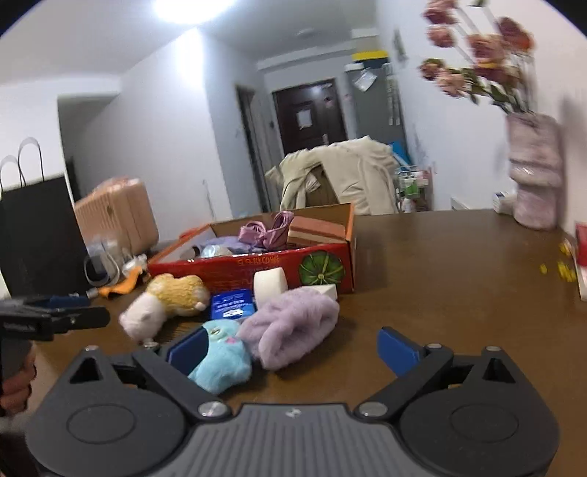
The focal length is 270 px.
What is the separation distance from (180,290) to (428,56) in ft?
5.41

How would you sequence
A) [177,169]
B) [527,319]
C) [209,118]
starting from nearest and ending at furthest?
[527,319], [209,118], [177,169]

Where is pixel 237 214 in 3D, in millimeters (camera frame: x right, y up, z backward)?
(-676, 597, -3128)

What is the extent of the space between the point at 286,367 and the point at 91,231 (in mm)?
776

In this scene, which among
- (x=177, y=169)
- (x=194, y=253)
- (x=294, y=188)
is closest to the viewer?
(x=194, y=253)

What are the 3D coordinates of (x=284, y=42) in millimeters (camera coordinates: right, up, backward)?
(-171, 3370, -3121)

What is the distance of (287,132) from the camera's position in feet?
14.80

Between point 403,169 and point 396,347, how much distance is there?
208.0 centimetres

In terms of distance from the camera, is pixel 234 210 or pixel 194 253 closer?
pixel 194 253

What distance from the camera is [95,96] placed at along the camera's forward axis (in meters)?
2.26

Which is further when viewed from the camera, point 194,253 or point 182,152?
point 182,152

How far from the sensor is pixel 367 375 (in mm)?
220

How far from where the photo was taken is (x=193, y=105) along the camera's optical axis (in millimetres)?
2493

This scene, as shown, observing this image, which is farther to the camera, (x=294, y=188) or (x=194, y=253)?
(x=294, y=188)

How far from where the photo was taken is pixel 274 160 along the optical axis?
14.513 ft

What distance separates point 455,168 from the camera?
116.2 cm

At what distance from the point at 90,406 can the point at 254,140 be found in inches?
167.19

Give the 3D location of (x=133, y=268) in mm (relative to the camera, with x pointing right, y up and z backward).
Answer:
(-379, -7, -560)

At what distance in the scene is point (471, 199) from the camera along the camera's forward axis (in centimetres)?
101.5

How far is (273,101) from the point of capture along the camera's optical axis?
14.106ft

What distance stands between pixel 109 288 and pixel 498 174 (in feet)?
3.87

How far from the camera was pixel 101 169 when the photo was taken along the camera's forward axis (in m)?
3.12

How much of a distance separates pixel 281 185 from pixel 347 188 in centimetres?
33.0
